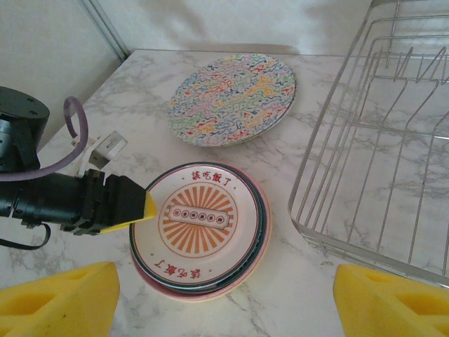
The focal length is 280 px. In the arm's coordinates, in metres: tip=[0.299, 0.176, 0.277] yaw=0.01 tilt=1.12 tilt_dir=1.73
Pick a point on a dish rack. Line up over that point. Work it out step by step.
Dish rack: pixel (379, 140)
Going straight down, the gripper lands: below the image
Error right in the image ≈ 0.158 m
Error up in the image ≈ 0.256 m
Image right, in the arm's axes = (cos(yaw), sin(yaw)) = (cos(0.01), sin(0.01)) = (1.000, 0.010)
Image up, in the arm's axes = (-sin(yaw), cos(yaw)) = (-0.010, 1.000)
Move = error right × image right + error up × image up = 0.158 × (1.000, 0.010) + 0.256 × (-0.010, 1.000) = (0.155, 0.258) m
Goal = tip + move = (0.299, 0.176) + (0.155, 0.258) = (0.454, 0.434) m
Distance to move = √(0.155² + 0.258²) = 0.301 m
Already lined up (within 0.02 m)? 0.301 ≥ 0.02, so no
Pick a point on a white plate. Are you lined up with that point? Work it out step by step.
White plate: pixel (200, 228)
Going straight down, the gripper lands: below the image
Error right in the image ≈ -0.107 m
Error up in the image ≈ 0.142 m
Image right, in the arm's axes = (cos(yaw), sin(yaw)) = (cos(0.01), sin(0.01)) = (1.000, 0.010)
Image up, in the arm's axes = (-sin(yaw), cos(yaw)) = (-0.010, 1.000)
Move = error right × image right + error up × image up = -0.107 × (1.000, 0.010) + 0.142 × (-0.010, 1.000) = (-0.108, 0.141) m
Goal = tip + move = (0.299, 0.176) + (-0.108, 0.141) = (0.191, 0.317) m
Distance to move = √((-0.108)² + 0.141²) = 0.178 m
Lined up (within 0.02 m)? 0.178 ≥ 0.02, so no
